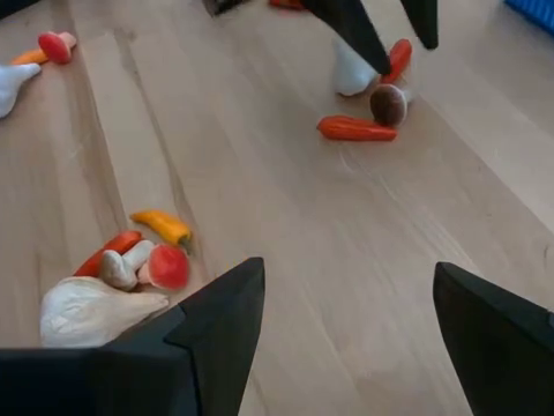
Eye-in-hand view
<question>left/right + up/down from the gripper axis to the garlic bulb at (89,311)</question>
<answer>It's 136 mm to the left and 69 mm down in the gripper's frame.</answer>
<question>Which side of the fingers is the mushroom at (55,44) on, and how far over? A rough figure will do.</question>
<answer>Close to 269 mm to the left.</answer>
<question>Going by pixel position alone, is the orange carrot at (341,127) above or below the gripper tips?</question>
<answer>The orange carrot at (341,127) appears above the gripper tips in the picture.</answer>
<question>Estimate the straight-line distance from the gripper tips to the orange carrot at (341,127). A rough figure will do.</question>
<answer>171 mm from the fingertips.</answer>
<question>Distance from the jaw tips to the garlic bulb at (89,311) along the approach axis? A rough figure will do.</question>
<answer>Still 77 mm.</answer>
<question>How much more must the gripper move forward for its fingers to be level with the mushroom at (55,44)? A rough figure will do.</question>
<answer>305 mm along the approach axis.</answer>
